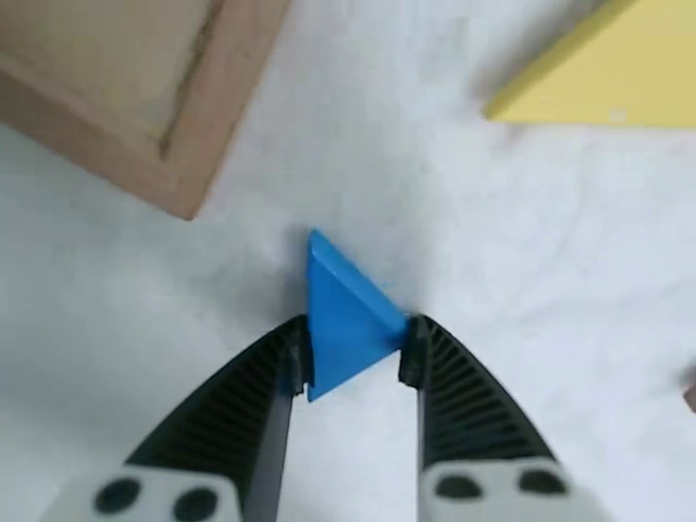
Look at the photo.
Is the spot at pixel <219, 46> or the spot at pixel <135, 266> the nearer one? the spot at pixel <219, 46>
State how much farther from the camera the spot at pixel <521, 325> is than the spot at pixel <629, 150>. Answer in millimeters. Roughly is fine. roughly 23 millimeters
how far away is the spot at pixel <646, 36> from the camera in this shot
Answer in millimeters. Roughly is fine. roughly 80 millimeters
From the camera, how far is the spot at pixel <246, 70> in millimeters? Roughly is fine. roughly 90 millimeters
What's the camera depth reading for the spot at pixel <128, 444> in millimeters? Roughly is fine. roughly 150 millimeters
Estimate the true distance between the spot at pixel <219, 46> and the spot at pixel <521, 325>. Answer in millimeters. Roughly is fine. roughly 92 millimeters
